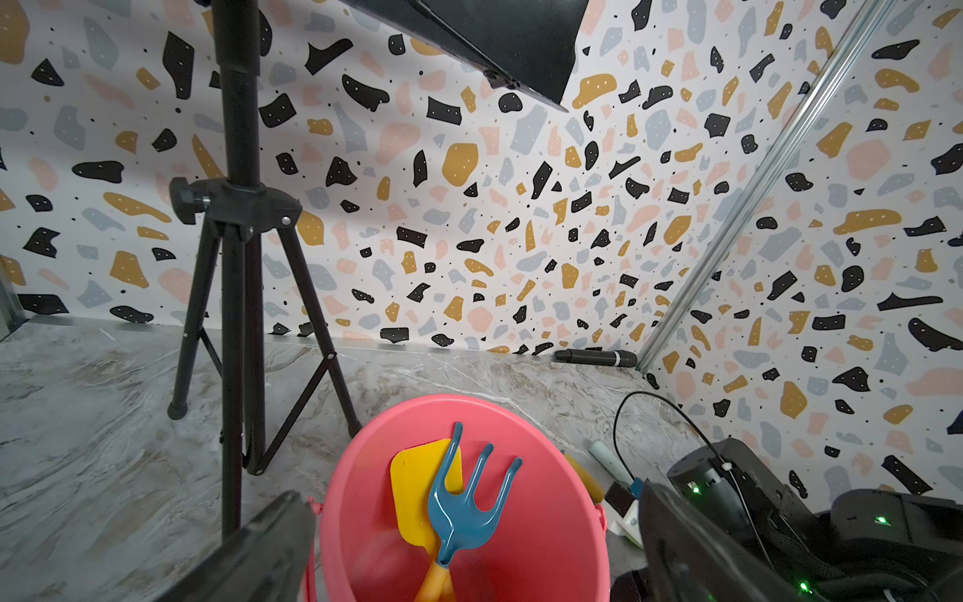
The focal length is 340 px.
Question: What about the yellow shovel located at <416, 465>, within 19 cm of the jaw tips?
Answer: Nope.

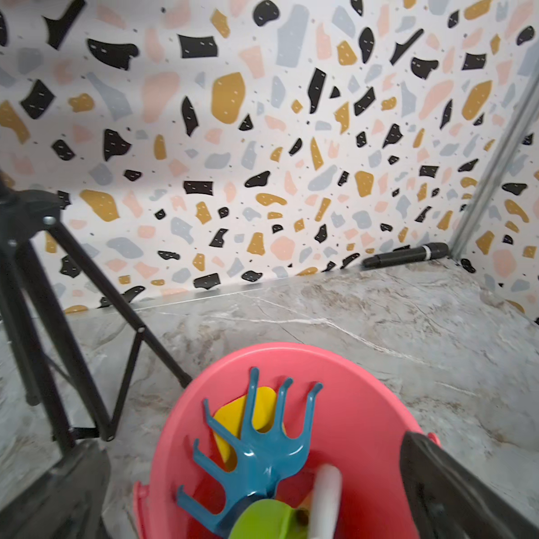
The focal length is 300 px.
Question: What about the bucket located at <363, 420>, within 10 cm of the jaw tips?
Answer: Nope.

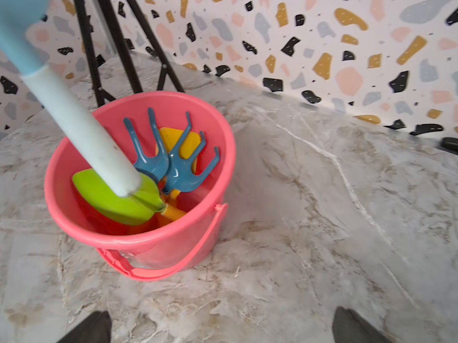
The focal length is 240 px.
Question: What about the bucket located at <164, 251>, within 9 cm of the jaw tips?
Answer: Nope.

